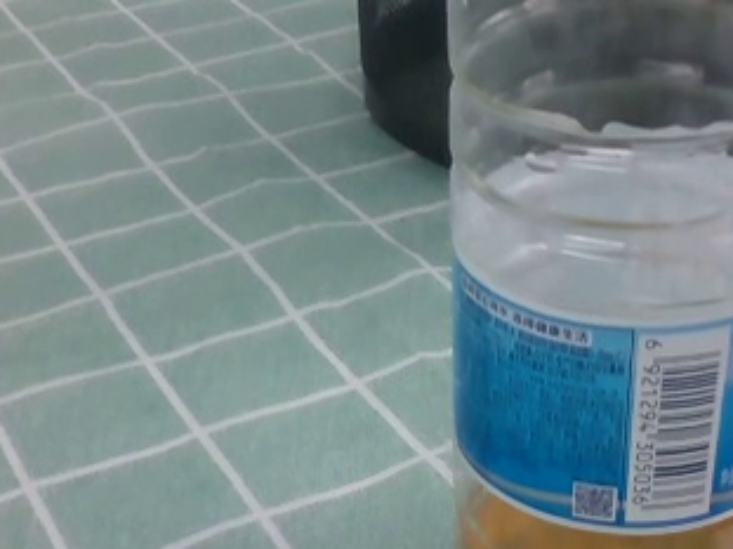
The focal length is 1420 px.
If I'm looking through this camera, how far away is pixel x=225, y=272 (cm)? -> I'd estimate 45.5 cm.
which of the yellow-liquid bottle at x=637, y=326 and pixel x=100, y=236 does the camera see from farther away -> pixel x=100, y=236
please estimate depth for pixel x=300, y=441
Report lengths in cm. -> Around 37.8 cm.
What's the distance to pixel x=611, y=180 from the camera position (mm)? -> Depth: 227 mm.
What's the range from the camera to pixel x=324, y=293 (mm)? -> 442 mm, roughly.
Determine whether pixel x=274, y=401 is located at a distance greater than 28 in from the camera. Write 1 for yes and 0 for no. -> 0
